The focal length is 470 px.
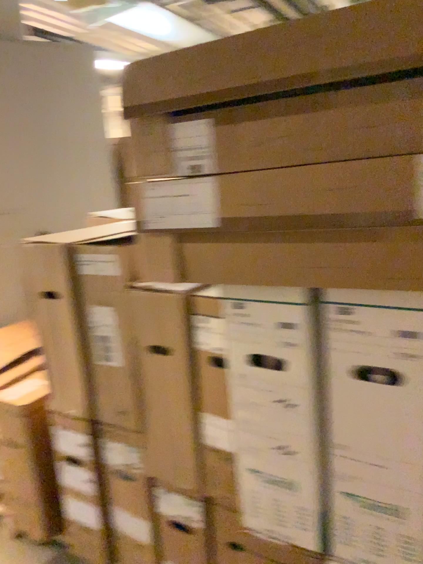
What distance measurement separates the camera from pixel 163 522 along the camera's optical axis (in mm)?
1631

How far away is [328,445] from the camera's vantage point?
3.16 ft

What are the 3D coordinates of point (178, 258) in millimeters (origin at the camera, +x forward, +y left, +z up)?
(1001, 69, 38)

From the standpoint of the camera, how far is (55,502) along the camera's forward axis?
77.8 inches

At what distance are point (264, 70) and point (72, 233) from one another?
1.04 m

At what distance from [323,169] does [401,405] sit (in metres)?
0.46

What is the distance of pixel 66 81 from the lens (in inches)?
139

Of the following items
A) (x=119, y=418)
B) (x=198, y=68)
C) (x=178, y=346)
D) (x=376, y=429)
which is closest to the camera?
(x=198, y=68)

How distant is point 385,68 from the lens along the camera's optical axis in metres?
0.72

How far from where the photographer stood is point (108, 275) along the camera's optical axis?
1485 mm

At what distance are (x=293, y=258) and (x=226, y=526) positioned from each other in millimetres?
1034

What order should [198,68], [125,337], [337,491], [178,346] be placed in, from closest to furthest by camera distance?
[198,68]
[337,491]
[178,346]
[125,337]

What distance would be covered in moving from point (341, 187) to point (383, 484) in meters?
0.59

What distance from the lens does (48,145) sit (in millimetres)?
3457

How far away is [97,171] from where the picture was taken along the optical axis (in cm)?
366

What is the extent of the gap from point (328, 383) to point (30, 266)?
275 cm

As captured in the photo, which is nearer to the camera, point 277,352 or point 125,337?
point 277,352

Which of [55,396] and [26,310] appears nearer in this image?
[55,396]

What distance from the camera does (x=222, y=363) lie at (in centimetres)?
129

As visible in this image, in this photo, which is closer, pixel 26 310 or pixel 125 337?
pixel 125 337

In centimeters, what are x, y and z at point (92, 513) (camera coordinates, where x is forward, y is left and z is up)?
(181, 46, -92)

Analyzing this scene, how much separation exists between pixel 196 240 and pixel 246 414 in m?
0.42

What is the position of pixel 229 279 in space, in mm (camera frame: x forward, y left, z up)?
(928, -37, -8)
